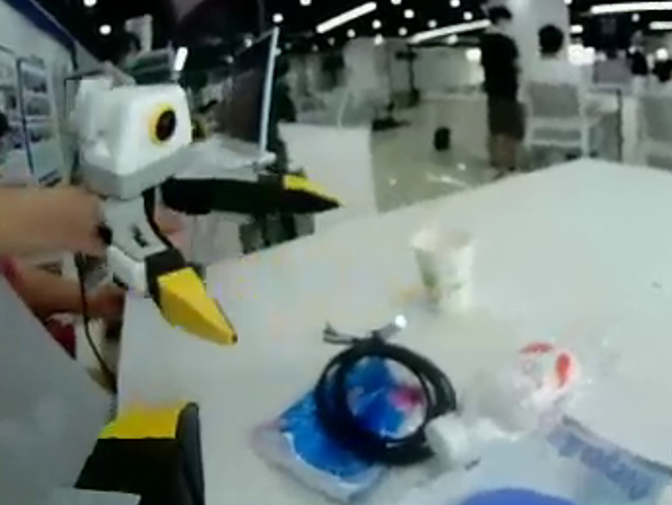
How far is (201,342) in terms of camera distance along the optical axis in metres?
0.473

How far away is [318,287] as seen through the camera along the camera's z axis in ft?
1.833

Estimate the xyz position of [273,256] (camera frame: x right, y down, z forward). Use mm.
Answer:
(-105, 7, 691)

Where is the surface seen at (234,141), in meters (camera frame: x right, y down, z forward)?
(-0.240, -0.246, 0.907)

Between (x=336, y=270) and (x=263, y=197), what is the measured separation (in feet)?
1.003

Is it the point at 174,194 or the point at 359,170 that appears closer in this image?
the point at 174,194

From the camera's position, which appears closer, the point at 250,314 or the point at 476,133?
the point at 250,314

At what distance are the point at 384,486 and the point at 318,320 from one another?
24.5cm

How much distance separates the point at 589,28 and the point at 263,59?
3.204 m

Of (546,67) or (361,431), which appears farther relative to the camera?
(546,67)

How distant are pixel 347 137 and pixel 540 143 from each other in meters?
1.456

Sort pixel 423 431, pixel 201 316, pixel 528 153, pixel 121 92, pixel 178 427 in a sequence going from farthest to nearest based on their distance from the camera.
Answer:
pixel 528 153 > pixel 423 431 > pixel 121 92 > pixel 201 316 > pixel 178 427

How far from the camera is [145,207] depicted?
0.848ft

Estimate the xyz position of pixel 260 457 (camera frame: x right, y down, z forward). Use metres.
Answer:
(-0.068, 0.162, 0.300)

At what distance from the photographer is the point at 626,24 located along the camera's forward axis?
2290 mm

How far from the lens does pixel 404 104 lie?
16.610 ft

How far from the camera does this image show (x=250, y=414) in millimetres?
348

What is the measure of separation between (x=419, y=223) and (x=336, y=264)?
0.644 ft

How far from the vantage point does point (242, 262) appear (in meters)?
0.689

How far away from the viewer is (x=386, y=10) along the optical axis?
183.53 inches

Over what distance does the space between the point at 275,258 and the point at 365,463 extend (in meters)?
0.453

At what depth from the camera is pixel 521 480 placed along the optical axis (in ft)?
0.727

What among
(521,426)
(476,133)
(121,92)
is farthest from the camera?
(476,133)
